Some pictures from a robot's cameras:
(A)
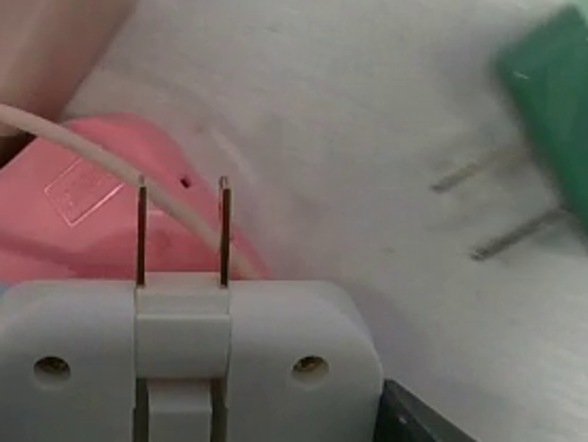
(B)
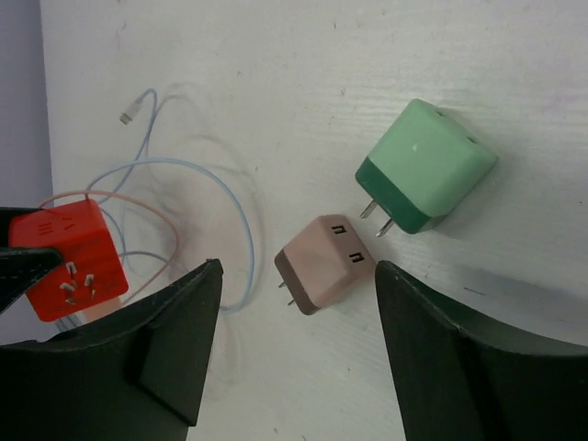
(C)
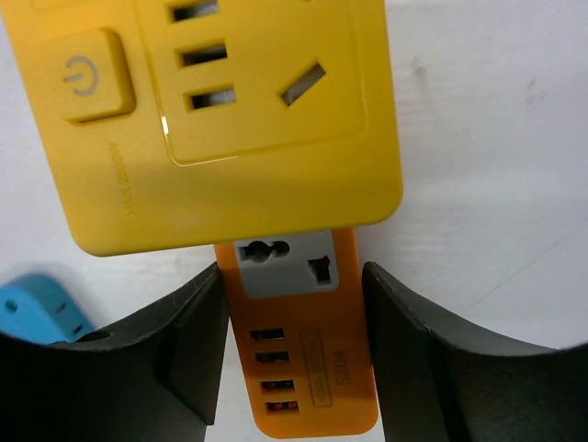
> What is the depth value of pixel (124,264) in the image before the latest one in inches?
17.3
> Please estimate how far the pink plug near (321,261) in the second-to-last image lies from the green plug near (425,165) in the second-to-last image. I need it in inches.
2.9
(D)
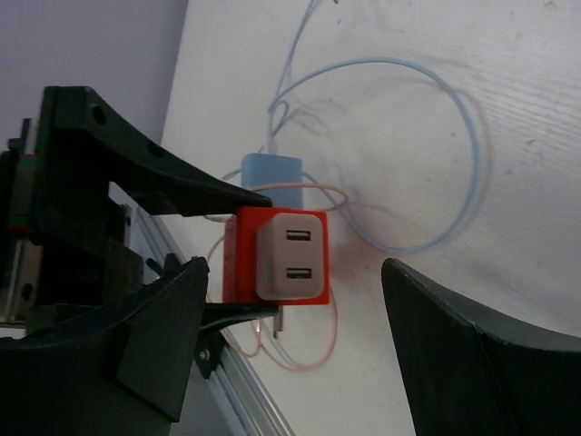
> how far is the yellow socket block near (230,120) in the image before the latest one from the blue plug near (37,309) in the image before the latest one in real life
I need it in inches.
5.5
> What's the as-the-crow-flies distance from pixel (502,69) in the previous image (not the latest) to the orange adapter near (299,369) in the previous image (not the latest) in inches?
5.3
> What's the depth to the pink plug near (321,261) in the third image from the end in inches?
7.5
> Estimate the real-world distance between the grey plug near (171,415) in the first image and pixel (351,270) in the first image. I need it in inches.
1.9
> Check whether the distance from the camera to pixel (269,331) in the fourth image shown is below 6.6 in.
no
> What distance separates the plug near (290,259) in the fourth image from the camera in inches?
6.6
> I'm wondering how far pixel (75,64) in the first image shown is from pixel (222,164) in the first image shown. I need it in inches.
1.3
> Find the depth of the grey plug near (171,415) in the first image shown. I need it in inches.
5.0
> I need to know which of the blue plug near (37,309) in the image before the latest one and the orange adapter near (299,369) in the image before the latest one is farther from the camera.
blue plug
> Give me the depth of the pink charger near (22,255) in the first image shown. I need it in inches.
6.0
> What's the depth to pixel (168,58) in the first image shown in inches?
6.2
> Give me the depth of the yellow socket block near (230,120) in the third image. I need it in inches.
3.3
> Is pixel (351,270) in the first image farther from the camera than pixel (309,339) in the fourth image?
no
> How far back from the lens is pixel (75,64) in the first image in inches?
5.9
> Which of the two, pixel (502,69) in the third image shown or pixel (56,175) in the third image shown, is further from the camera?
pixel (502,69) in the third image shown
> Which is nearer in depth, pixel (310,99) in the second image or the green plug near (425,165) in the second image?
green plug near (425,165) in the second image
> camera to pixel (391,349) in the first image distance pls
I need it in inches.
6.3
